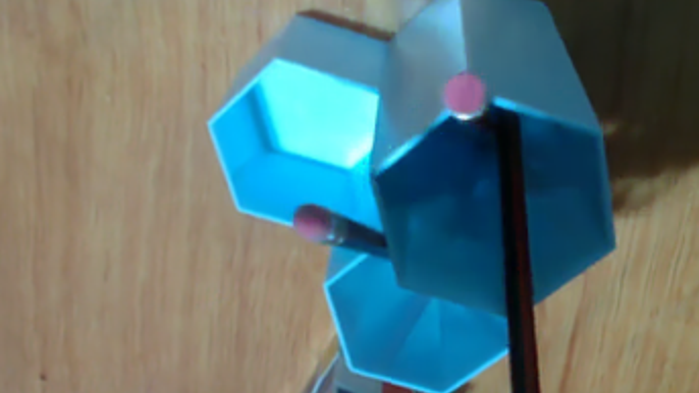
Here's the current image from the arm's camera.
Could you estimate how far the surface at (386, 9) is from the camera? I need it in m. 0.322 m
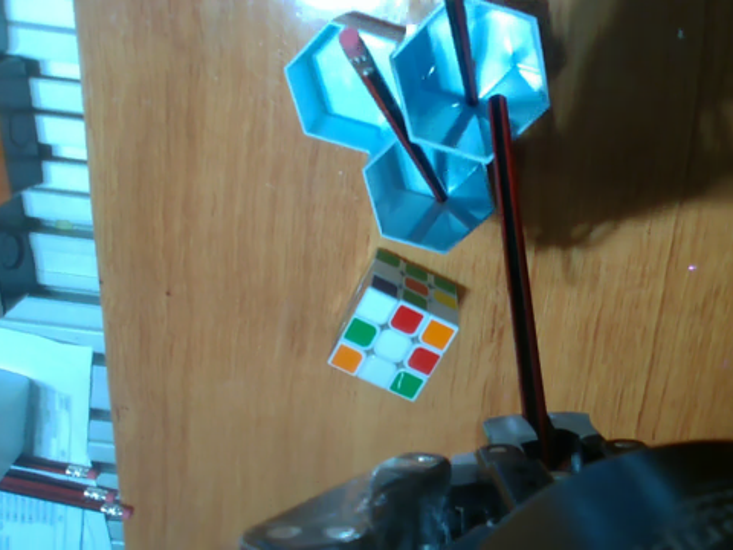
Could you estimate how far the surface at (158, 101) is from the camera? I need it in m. 0.395 m
